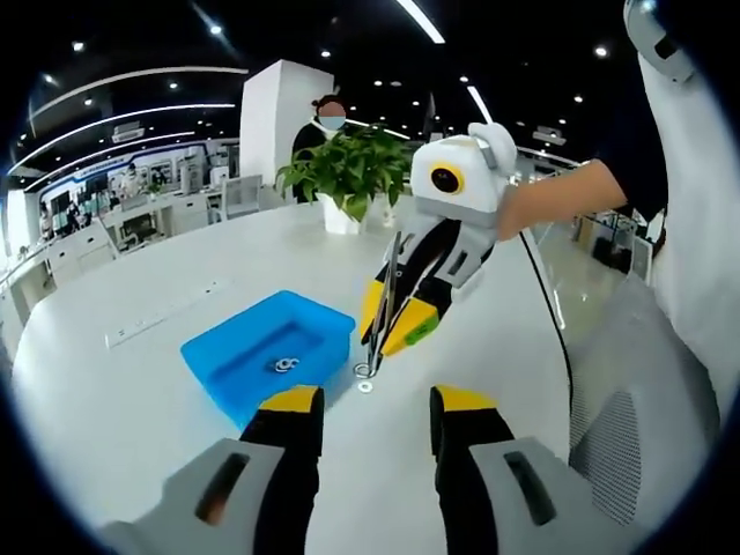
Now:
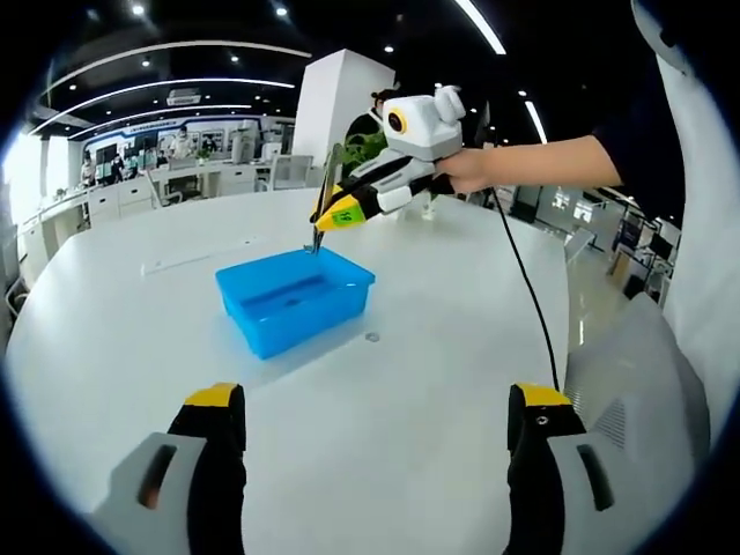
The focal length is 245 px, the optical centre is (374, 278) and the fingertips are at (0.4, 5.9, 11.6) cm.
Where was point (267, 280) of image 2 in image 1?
[237, 342]
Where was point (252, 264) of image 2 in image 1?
[218, 328]
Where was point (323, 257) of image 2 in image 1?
[292, 303]
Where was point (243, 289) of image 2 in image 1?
[213, 360]
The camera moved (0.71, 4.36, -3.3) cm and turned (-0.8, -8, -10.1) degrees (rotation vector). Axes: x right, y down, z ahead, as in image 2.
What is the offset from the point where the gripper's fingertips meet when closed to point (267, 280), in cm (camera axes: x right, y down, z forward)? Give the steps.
Match in image 1: (237, 342)
Lens distortion: too large to triangulate
Depth by eye ≈ 30.9 cm
Right of the camera ≈ -14.5 cm
Down from the camera ≈ 0.2 cm
From the fingertips = (right, down, depth) − fingertips = (-14.5, 0.2, 30.9) − (0.4, 5.9, 11.6) = (-14.9, -5.7, 19.3) cm
Between the fingers? no
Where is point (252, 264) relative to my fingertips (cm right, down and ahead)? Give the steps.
Match in image 1: (218, 328)
Lens distortion: too large to triangulate
Depth by eye ≈ 28.6 cm
Right of the camera ≈ -15.7 cm
Down from the camera ≈ -1.8 cm
From the fingertips = (right, down, depth) − fingertips = (-15.7, -1.8, 28.6) − (0.4, 5.9, 11.6) = (-16.1, -7.7, 17.0) cm
Between the fingers? no
